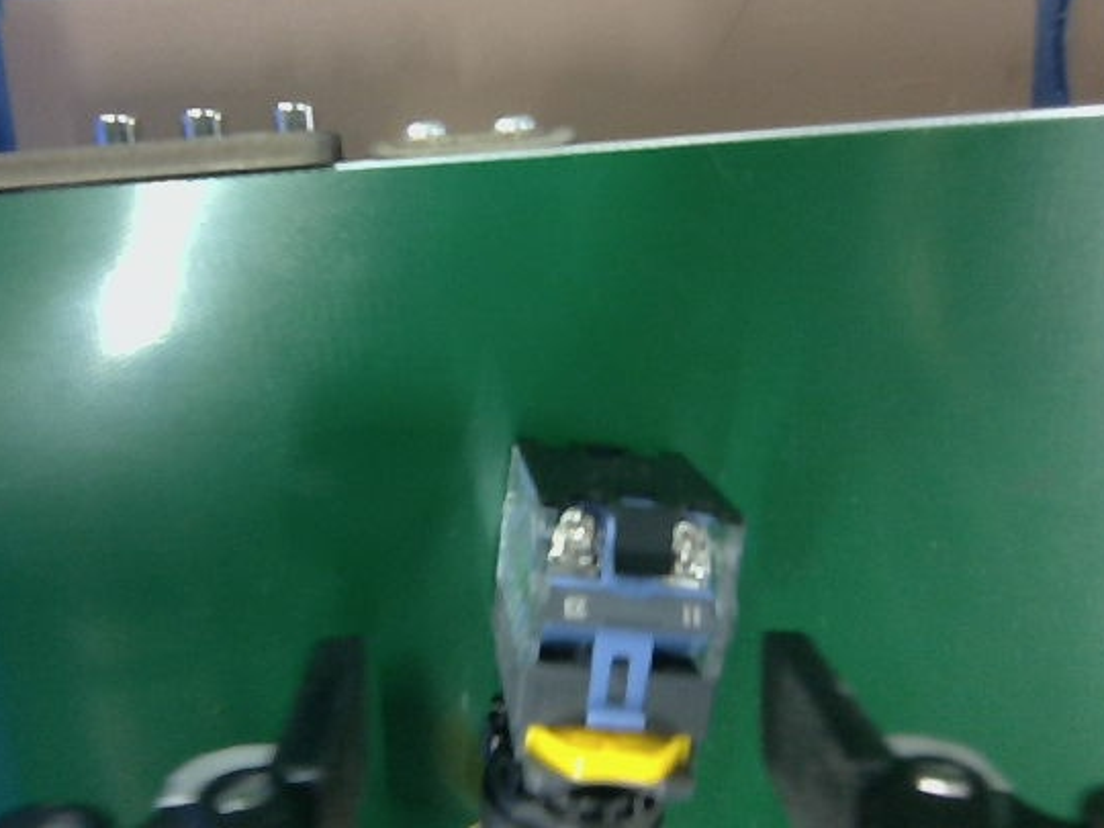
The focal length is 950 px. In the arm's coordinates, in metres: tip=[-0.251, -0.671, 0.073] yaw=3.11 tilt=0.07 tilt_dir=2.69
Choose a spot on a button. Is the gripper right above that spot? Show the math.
Button: at (618, 604)
Going straight down, the gripper lands at: (557, 681)
Error right in the image ≈ 0.006 m
Error up in the image ≈ 0.022 m
Image right, in the arm's axes = (cos(yaw), sin(yaw)) = (cos(3.11), sin(3.11)) = (-1.000, 0.032)
Image up, in the arm's axes = (-sin(yaw), cos(yaw)) = (-0.032, -1.000)
Move = error right × image right + error up × image up = 0.006 × (-1.000, 0.032) + 0.022 × (-0.032, -1.000) = (-0.007, -0.022) m
New position = tip + move = (-0.251, -0.671) + (-0.007, -0.022) = (-0.258, -0.693) m
Length of the move = √((-0.007)² + (-0.022)²) = 0.023 m
Lined up (within 0.02 m)? 0.023 ≥ 0.02, so no
